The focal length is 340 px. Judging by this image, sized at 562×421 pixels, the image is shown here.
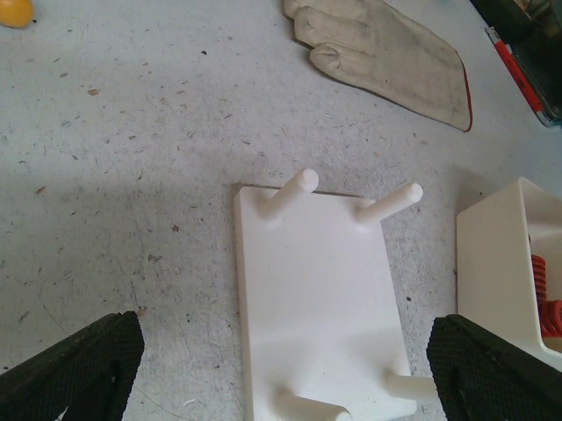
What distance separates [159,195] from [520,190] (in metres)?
0.282

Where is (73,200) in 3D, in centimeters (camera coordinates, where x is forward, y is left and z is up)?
(19.9, 12.5, 0.8)

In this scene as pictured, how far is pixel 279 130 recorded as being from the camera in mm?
287

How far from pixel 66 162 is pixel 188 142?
77 millimetres

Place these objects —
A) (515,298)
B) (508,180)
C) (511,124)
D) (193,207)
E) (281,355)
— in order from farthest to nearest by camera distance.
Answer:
(511,124) > (508,180) > (515,298) > (193,207) > (281,355)

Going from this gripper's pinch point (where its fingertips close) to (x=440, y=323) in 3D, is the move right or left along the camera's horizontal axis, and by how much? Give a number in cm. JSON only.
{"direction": "right", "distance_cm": 3.9}

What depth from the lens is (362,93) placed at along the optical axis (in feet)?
1.157

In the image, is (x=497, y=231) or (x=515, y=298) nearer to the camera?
(x=515, y=298)

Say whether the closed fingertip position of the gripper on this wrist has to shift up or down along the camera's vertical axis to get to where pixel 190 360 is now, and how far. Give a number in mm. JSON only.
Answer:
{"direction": "down", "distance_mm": 51}

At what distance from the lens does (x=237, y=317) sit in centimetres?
21.8

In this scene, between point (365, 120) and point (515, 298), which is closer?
point (515, 298)

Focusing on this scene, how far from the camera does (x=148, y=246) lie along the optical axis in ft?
0.686

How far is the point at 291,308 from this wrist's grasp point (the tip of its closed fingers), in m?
0.130

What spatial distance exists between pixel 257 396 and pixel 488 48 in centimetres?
59.1

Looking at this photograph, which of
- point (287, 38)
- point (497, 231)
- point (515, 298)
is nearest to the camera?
point (515, 298)

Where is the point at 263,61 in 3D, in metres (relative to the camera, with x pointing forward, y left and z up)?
(0.307, 0.020, 0.138)

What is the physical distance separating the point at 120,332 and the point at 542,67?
2.336ft

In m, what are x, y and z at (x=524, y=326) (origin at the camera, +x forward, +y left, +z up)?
(0.243, -0.171, -0.080)

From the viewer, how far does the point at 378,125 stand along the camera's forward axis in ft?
1.132

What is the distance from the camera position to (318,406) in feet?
0.526

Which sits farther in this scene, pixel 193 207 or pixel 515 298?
pixel 515 298

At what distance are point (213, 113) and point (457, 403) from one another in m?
0.241

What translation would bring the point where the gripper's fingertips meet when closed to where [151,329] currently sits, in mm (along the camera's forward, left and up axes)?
(99, 78, -32)

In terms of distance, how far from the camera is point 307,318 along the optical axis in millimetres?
225

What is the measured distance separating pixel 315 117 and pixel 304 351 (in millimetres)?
199

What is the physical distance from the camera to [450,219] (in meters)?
0.343

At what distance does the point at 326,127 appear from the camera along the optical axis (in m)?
0.313
